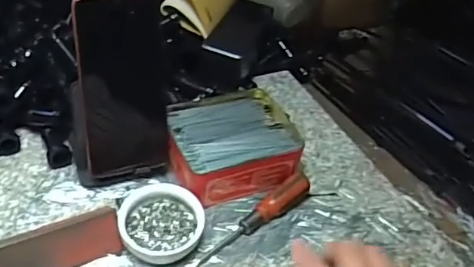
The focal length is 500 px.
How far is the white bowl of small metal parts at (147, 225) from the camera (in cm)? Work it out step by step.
Edge pixels: (117, 224), (205, 224)
Real size ~ 7.8 cm
Size in pixels = 205 - 117 = 88 px
Distance = focal length * real size / size in pixels = 500 * 7.8 / 88 = 44.3 cm
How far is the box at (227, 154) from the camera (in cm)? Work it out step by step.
Edge pixels: (170, 166), (302, 139)
Real size ~ 13.7 cm
Size in pixels = sqrt((302 - 170)**2 + (166 - 139)**2) = 135 px
Distance = focal length * real size / size in pixels = 500 * 13.7 / 135 = 50.7 cm
